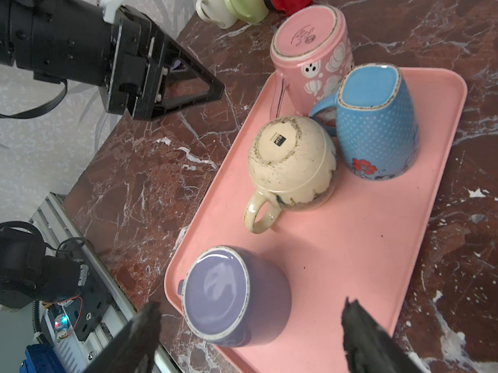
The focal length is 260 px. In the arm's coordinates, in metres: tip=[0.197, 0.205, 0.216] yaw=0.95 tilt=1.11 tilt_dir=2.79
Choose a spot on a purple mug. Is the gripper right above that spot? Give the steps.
Purple mug: at (235, 291)
Going straight down, the gripper lands at: (348, 332)
Gap right in the image: about -0.072 m
Gap up in the image: about 0.028 m
Image right, in the arm's axes = (cos(yaw), sin(yaw)) = (cos(0.95), sin(0.95)) = (0.582, 0.813)
Image up, in the arm's axes = (-sin(yaw), cos(yaw)) = (-0.813, 0.582)
Move = gap right * image right + gap up * image up = -0.072 * (0.582, 0.813) + 0.028 * (-0.813, 0.582) = (-0.065, -0.042) m
Goal = tip + move = (0.197, 0.205) + (-0.065, -0.042) = (0.132, 0.163) m
Distance to move = sqrt((-0.065)^2 + (-0.042)^2) = 0.077 m
Lined up (within 0.02 m)? 0.077 >= 0.02, so no
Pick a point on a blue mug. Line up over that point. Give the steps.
Blue mug: at (376, 131)
Going straight down, the gripper lands at: (348, 332)
Gap right in the image: about 0.071 m
Gap up in the image: about 0.142 m
Image right, in the arm's axes = (cos(yaw), sin(yaw)) = (cos(0.95), sin(0.95)) = (0.582, 0.813)
Image up, in the arm's axes = (-sin(yaw), cos(yaw)) = (-0.813, 0.582)
Move = gap right * image right + gap up * image up = 0.071 * (0.582, 0.813) + 0.142 * (-0.813, 0.582) = (-0.074, 0.140) m
Goal = tip + move = (0.197, 0.205) + (-0.074, 0.140) = (0.123, 0.345) m
Distance to move = sqrt((-0.074)^2 + 0.140^2) = 0.158 m
Lined up before the move (within 0.02 m)? 0.158 >= 0.02, so no
